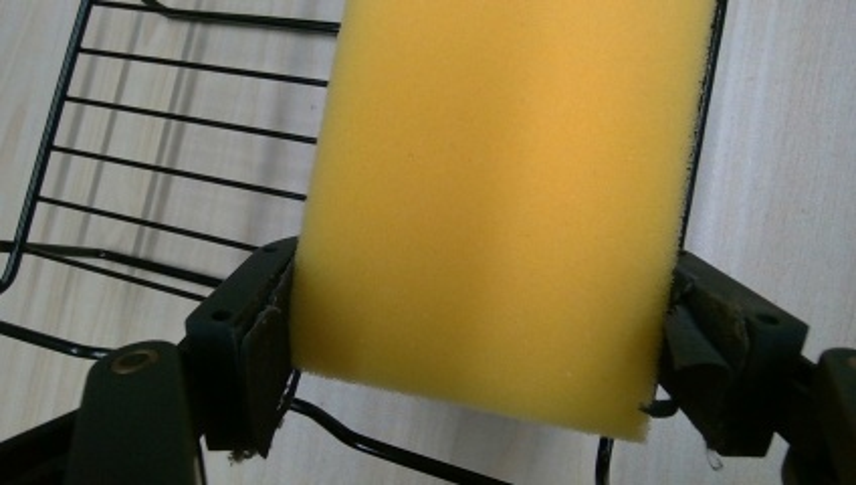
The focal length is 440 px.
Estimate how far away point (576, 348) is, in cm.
7.5
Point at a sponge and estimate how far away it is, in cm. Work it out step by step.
Location: (489, 239)
Endpoints: (318, 162), (679, 221)
Size in the image = sqrt((679 - 318)^2 + (221 - 162)^2) = 366 px
Physical size ≈ 6.6 cm
Distance from the camera = focal length * physical size / size in the image = 440 * 6.6 / 366 = 7.9 cm
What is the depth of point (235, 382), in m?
0.067
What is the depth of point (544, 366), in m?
0.075
